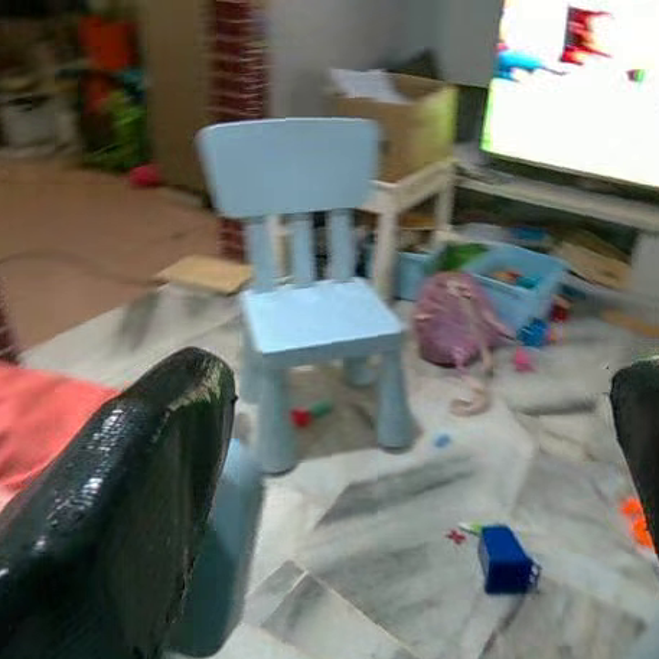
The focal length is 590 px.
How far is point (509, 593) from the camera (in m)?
1.029
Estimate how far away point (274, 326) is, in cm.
118.7
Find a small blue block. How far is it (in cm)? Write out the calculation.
Location: (503, 558)
Edge pixels: (480, 560), (531, 560)
Apparent size = 531 − 480 = 51 px
Physical size ≈ 8.6 cm
Distance from the camera = focal length × physical size / apparent size = 590 × 8.6 / 51 = 99.5 cm
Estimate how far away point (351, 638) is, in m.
0.943
